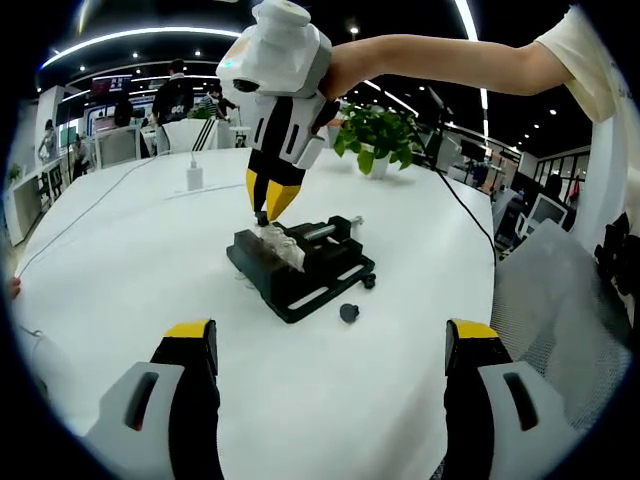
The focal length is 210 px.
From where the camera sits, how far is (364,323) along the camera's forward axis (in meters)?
0.205

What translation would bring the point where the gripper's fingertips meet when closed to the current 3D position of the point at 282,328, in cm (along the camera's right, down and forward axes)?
(-4.6, 3.2, 6.7)

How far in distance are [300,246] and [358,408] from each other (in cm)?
17.4

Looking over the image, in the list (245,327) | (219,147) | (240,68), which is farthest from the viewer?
(219,147)

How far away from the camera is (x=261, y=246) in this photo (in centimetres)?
21.6

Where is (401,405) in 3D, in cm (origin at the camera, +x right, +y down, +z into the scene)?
(6.1, 14.2, 12.3)

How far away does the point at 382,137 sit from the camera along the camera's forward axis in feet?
2.245

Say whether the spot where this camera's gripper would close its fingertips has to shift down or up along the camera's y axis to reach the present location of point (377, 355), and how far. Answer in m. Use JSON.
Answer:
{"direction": "down", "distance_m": 0.056}

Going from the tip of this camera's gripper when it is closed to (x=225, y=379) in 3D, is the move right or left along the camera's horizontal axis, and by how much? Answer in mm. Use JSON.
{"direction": "left", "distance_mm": 83}

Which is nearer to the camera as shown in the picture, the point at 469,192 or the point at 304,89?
the point at 304,89

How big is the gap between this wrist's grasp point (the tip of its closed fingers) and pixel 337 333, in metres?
0.083

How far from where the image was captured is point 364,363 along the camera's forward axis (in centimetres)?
16.1

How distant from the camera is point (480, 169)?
3.787 meters

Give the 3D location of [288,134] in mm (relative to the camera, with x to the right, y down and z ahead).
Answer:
(-33, -85, 167)

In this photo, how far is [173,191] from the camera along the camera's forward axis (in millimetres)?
427

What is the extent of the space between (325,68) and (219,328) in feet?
0.800

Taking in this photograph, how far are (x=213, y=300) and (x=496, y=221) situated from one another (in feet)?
10.116

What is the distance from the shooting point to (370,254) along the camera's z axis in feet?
1.088

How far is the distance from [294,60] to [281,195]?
12.0 centimetres

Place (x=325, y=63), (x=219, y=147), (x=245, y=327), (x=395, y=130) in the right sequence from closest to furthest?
1. (x=325, y=63)
2. (x=245, y=327)
3. (x=395, y=130)
4. (x=219, y=147)

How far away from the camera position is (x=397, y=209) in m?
0.560

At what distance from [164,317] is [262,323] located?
10.4 cm

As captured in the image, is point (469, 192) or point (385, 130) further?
point (469, 192)

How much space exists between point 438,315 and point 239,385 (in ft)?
0.763

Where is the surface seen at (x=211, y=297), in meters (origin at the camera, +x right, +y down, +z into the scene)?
(-0.123, 0.069, 0.194)

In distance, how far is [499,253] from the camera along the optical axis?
88.30 inches

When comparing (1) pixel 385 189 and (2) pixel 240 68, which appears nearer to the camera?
(2) pixel 240 68
